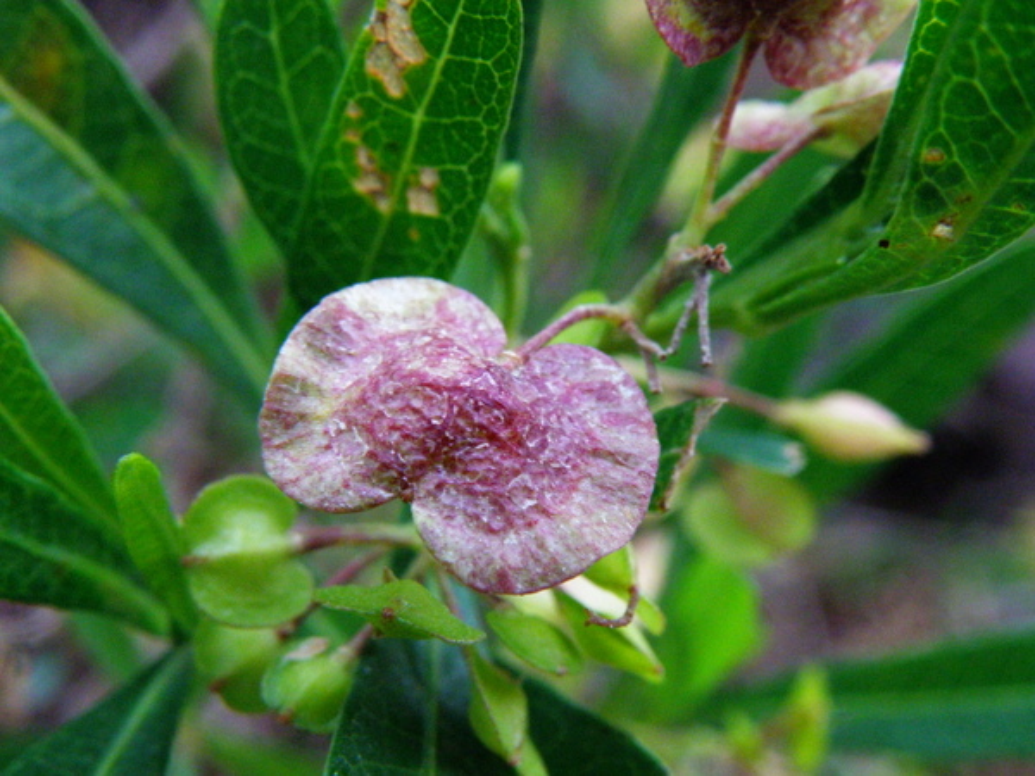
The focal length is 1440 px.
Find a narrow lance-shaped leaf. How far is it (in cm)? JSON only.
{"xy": [154, 535], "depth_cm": 7.6}
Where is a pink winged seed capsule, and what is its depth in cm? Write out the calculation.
Location: (461, 433)
Opposite edges: (278, 357), (644, 506)
Apparent size = sqrt((644 - 278)**2 + (506 - 357)**2) = 395 px
Actual size ~ 1.9 cm
Depth = focal length * actual size / apparent size = 1440 * 1.9 / 395 = 6.9 cm
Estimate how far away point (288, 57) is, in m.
0.088
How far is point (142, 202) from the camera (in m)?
0.102
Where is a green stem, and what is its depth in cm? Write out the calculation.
Location: (702, 200)
Opposite edges: (644, 318), (761, 38)
Apparent size = sqrt((761 - 644)**2 + (318 - 38)**2) = 303 px
Actual size ~ 1.6 cm
Depth = focal length * actual size / apparent size = 1440 * 1.6 / 303 = 7.6 cm
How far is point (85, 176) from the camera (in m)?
0.099
